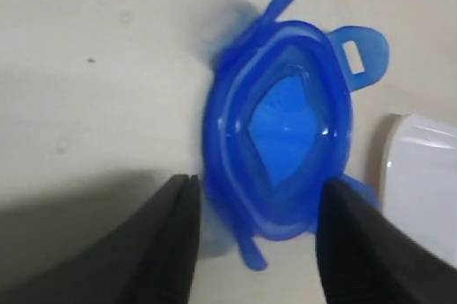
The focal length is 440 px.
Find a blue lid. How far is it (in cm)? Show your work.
Location: (278, 113)
Edge pixels: (232, 230), (317, 29)
Apparent size = √((317 - 232)² + (230 - 29)²) = 218 px
Real size ≈ 8.5 cm
Depth = focal length × real size / apparent size = 440 × 8.5 / 218 = 17.2 cm
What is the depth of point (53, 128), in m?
0.111
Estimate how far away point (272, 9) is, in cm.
16.9
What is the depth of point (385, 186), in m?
0.234
